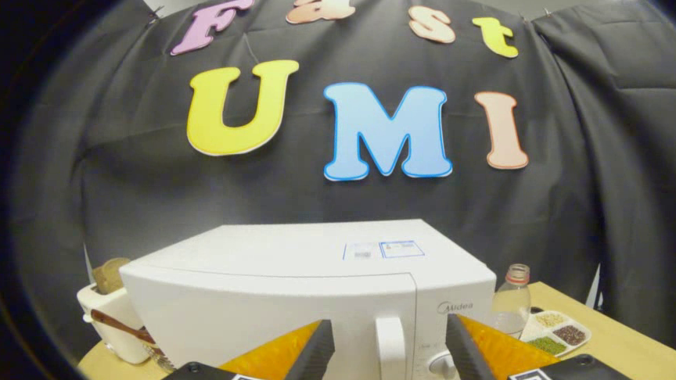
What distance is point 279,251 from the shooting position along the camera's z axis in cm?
30.5

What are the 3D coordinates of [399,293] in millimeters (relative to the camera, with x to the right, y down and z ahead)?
(48, 97, 183)

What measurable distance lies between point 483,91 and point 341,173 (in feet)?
2.011

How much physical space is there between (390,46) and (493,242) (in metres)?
0.823

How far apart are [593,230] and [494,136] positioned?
2.044 feet

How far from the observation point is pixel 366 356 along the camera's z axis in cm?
18.7

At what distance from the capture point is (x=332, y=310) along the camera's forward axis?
0.186m

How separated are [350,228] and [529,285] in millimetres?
628

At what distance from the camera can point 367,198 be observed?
0.677m

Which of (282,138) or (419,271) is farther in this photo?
(282,138)

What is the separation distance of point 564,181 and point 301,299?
96.4cm

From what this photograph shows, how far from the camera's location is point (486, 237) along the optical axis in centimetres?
63.5

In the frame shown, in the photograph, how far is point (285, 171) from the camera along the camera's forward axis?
67.6 centimetres

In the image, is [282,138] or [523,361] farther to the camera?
[282,138]

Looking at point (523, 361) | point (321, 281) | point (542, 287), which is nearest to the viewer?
point (523, 361)

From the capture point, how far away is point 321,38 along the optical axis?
710mm

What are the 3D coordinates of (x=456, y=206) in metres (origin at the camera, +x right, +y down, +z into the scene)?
(0.342, 0.050, 0.661)

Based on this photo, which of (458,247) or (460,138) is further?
(460,138)

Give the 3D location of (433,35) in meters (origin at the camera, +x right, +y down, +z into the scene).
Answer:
(0.332, -0.712, 0.755)

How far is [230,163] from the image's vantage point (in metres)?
0.662

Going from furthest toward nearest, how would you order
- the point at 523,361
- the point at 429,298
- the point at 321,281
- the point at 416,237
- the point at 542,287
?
the point at 542,287
the point at 416,237
the point at 321,281
the point at 429,298
the point at 523,361

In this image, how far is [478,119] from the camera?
0.700 meters

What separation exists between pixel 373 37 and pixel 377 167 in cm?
55.4
